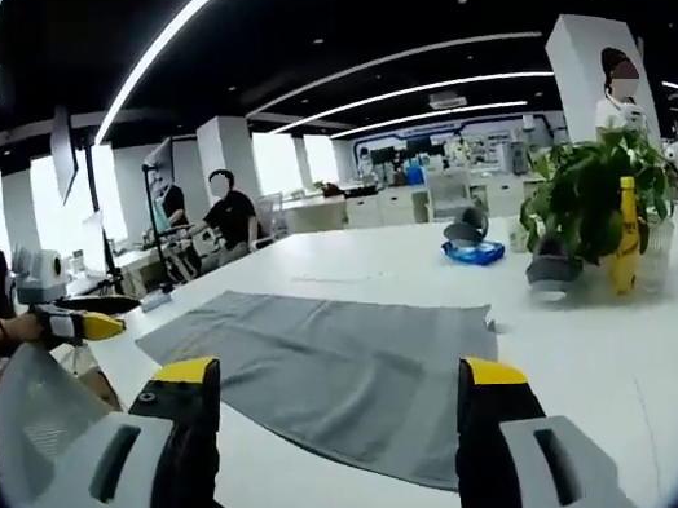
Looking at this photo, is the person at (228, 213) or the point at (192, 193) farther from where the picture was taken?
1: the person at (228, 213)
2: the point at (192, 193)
2
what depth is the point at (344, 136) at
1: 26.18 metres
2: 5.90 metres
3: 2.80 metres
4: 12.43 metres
2
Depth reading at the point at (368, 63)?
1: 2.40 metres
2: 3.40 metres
2
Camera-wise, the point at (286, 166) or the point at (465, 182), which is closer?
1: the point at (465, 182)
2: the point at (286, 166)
1
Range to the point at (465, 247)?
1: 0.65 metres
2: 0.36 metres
1
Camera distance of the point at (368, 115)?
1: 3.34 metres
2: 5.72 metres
2
